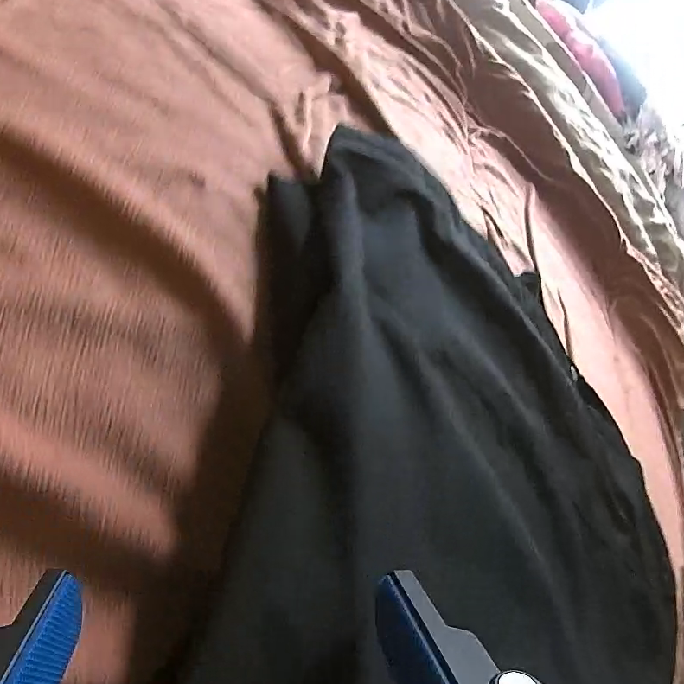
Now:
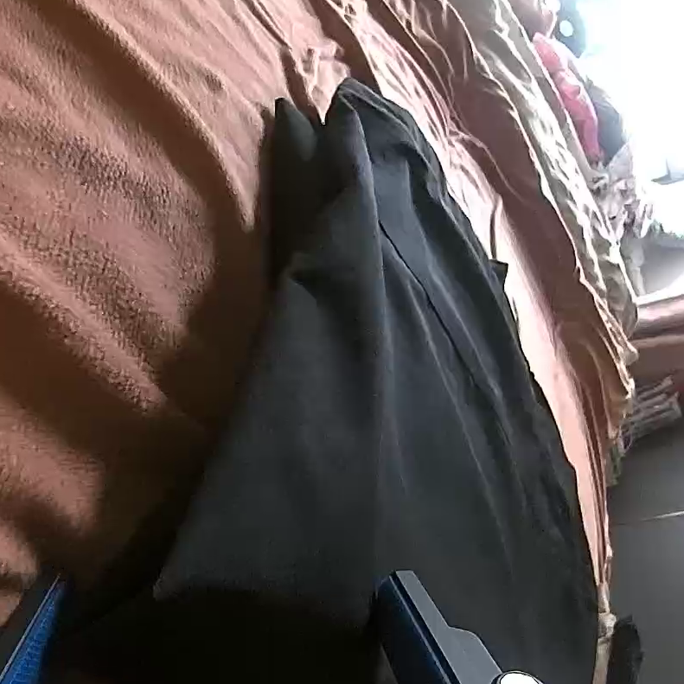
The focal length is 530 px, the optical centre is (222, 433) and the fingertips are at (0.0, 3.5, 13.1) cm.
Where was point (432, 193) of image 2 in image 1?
[442, 231]
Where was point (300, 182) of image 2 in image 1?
[297, 266]
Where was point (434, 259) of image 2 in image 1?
[451, 302]
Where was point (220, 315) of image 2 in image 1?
[227, 441]
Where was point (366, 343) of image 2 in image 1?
[358, 456]
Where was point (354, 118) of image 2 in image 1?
[344, 180]
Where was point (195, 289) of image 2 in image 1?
[203, 415]
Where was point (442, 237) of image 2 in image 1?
[458, 275]
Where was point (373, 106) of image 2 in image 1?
[366, 156]
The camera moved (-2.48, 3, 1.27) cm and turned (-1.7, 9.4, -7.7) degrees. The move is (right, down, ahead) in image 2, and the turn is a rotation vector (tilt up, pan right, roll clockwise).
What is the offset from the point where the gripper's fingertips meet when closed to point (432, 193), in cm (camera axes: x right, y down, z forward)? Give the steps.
Same point in image 1: (442, 231)
Lens distortion: significant, but it mostly cancels in the depth
With the camera's turn undone = (442, 231) rotated by (1.7, -9.4, 7.7) degrees = (372, 249)
Parallax in x = 372 - 432 = -60 px
Pixels from centre = 372 - 222 = 150 px
Depth = (focal length · move right - pixels from centre · move ahead) / parallax = (530 · (-2.48) - 150 · 1.27) / (-60) = (-1314.4 - 190.5) / (-60) = -1504.9 / (-60) = 25.1 cm
Right of the camera ≈ 11.4 cm
Down from the camera ≈ -13.1 cm
Offset = (right, down, depth) - fingertips = (11.4, -13.1, 25.1) - (0.0, 3.5, 13.1) = (11.4, -16.6, 12.0) cm
Between the fingers? no
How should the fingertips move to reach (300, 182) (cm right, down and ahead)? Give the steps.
Same point in image 1: (297, 266)
Lens distortion: too large to triangulate
Depth by eye ≈ 19.1 cm
Right of the camera ≈ 3.1 cm
Down from the camera ≈ -9.9 cm
Offset = (right, down, depth) - fingertips = (3.1, -9.9, 19.1) - (0.0, 3.5, 13.1) = (3.1, -13.4, 6.0) cm
Between the fingers? no
